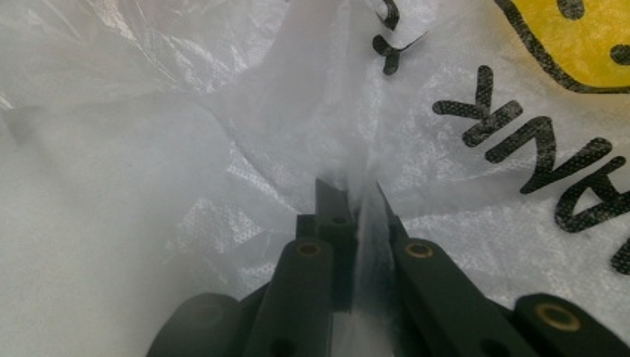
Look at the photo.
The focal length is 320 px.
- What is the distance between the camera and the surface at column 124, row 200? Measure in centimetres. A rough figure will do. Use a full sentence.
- Relative to the camera, the surface at column 124, row 200 sits at a depth of 10 cm.
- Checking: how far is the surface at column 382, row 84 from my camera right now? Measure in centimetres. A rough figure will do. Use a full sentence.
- The surface at column 382, row 84 appears at a camera distance of 12 cm.
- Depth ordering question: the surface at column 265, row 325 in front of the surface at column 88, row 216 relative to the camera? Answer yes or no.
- yes
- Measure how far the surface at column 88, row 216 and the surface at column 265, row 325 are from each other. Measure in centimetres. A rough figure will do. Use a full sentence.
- In the real scene, the surface at column 88, row 216 and the surface at column 265, row 325 are separated by 10 cm, point to point.
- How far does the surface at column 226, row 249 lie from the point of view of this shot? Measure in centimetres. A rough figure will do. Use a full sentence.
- Along the camera's viewing axis, the surface at column 226, row 249 is 10 cm out.
